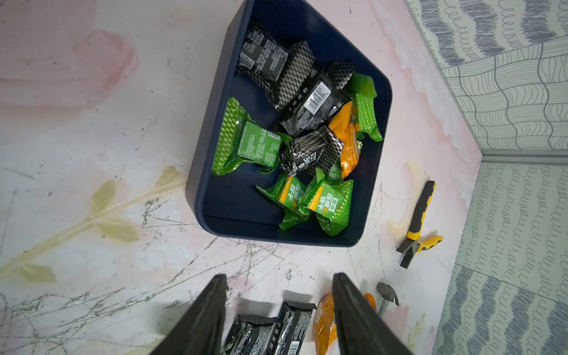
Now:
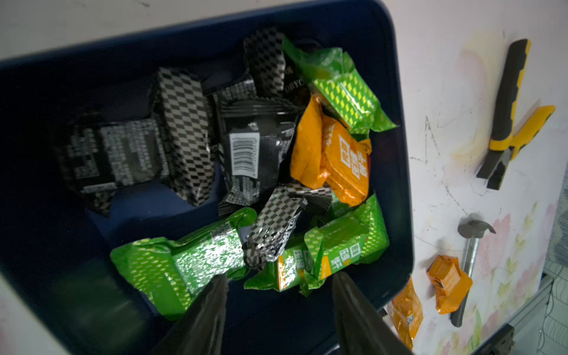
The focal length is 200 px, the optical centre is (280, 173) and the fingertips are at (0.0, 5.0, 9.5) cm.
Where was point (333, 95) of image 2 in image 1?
[361, 107]
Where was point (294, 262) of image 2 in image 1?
[294, 193]
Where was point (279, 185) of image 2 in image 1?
[320, 127]
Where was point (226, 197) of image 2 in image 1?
[283, 121]
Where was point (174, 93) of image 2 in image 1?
[304, 53]
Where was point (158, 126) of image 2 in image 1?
[287, 59]
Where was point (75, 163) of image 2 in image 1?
[247, 40]
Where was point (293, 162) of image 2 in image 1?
[333, 120]
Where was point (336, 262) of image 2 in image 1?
[322, 201]
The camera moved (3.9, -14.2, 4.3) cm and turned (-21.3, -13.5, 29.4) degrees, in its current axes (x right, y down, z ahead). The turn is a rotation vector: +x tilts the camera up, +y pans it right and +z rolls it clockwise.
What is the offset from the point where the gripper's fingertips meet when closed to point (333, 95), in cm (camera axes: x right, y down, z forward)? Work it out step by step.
In image 1: (361, 107)
Lens distortion: small
With the camera's turn undone = (361, 107) rotated by (21.3, 13.5, -29.4) degrees = (367, -73)
Shift in y = -73 - 95 = -168 px
Pixels from centre = -73 - 173 = -246 px
Depth = (focal length * move down - pixels from centre * move ahead) / shift = (200 * (-14.2) - (-246) * 4.3) / (-168) = (-2840 - (-1057.8)) / (-168) = -1782.2 / (-168) = 10.6 cm
Right of the camera: about 2.9 cm
Down from the camera: about -3.9 cm
From the fingertips = (right, down, depth) - fingertips = (2.9, -3.9, 10.6) - (0.0, 5.0, 9.5) = (2.9, -8.9, 1.1) cm
Between the fingers? no
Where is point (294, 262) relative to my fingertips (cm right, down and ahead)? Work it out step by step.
In image 1: (294, 193)
Lens distortion: small
With the camera's turn undone = (294, 193) rotated by (21.3, 13.5, -29.4) degrees = (332, 96)
Shift in y = 96 - 262 = -166 px
Pixels from centre = 96 - 173 = -77 px
Depth = (focal length * move down - pixels from centre * move ahead) / shift = (200 * (-14.2) - (-77) * 4.3) / (-166) = (-2840 - (-331.1)) / (-166) = -2508.9 / (-166) = 15.1 cm
Right of the camera: about 1.1 cm
Down from the camera: about 6.4 cm
From the fingertips = (right, down, depth) - fingertips = (1.1, 6.4, 15.1) - (0.0, 5.0, 9.5) = (1.1, 1.4, 5.6) cm
Between the fingers? no
